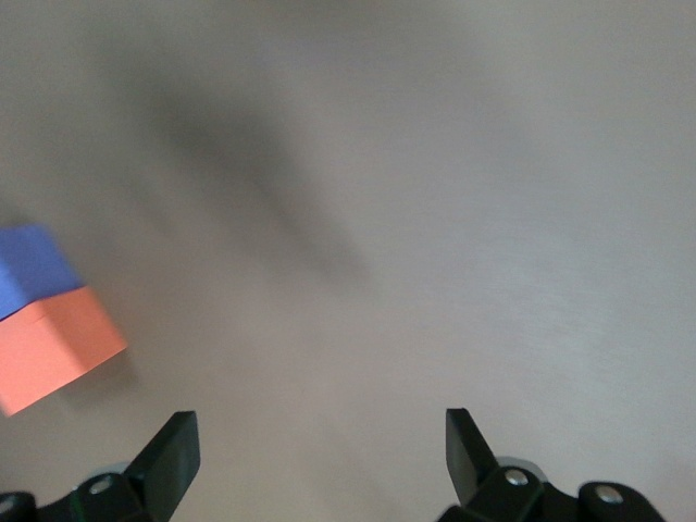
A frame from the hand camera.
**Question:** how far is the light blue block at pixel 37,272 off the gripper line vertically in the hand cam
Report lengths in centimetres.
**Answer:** Up by 3.5 centimetres

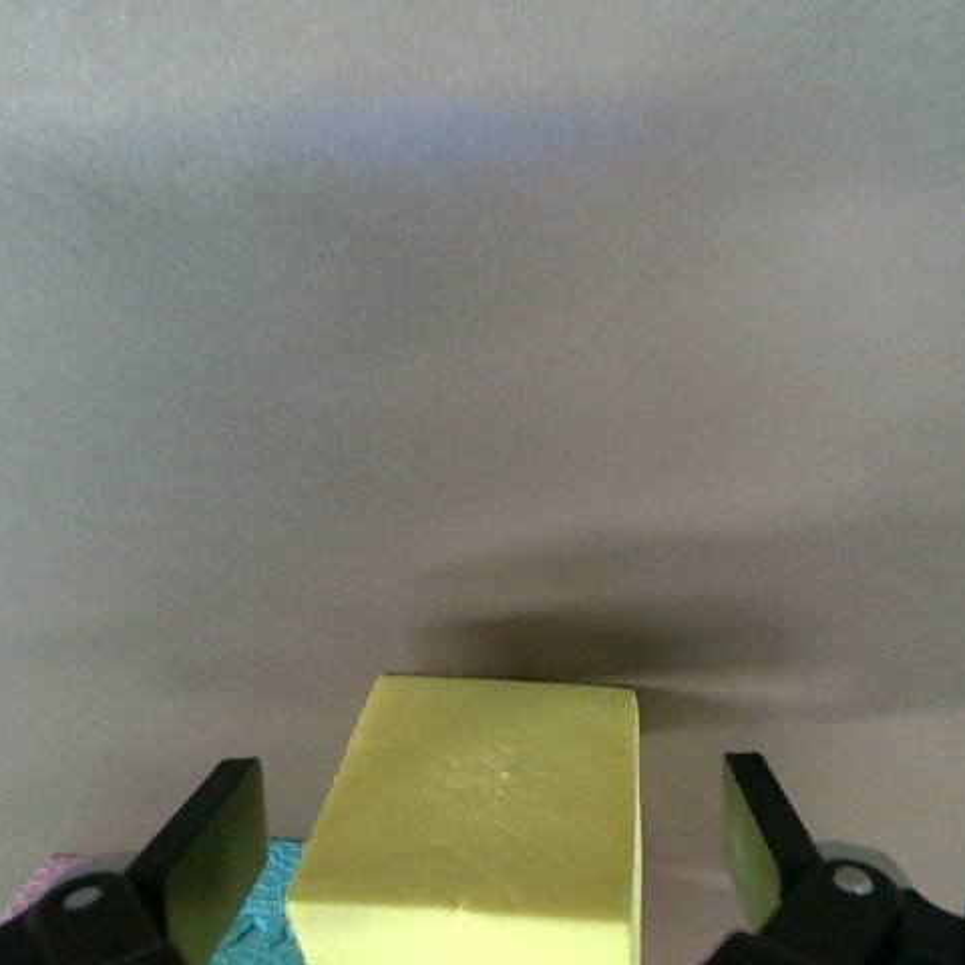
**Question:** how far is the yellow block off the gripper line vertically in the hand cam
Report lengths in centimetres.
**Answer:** Down by 0.3 centimetres

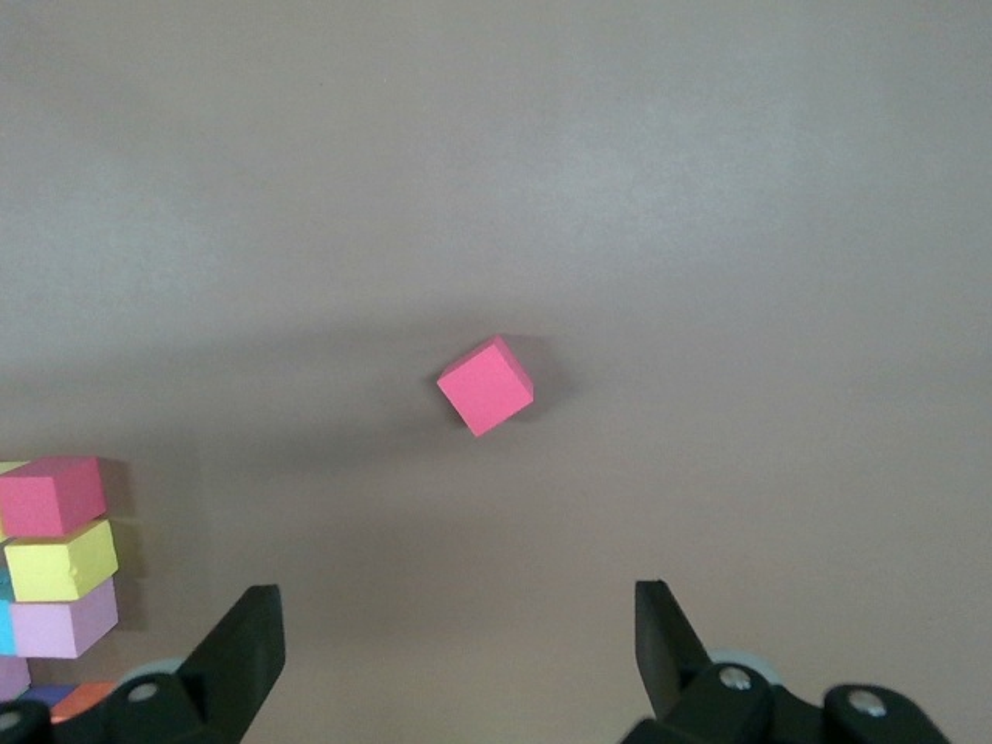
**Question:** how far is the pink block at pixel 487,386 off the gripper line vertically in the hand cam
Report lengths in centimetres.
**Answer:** Up by 0.9 centimetres

